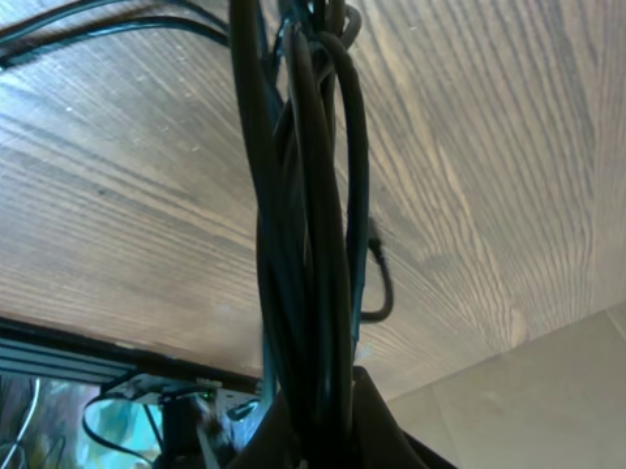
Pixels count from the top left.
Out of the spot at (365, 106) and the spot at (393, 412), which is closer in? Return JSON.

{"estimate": "spot at (365, 106)"}

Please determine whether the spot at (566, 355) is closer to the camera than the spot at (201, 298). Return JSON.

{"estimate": false}

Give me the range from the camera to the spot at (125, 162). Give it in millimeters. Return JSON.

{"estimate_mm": 264}

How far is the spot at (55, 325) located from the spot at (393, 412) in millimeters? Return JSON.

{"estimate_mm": 749}

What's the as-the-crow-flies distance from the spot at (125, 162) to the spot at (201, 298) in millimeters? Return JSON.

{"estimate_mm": 180}

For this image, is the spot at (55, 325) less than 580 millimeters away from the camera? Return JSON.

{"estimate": true}

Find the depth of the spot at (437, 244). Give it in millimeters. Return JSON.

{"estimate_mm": 431}

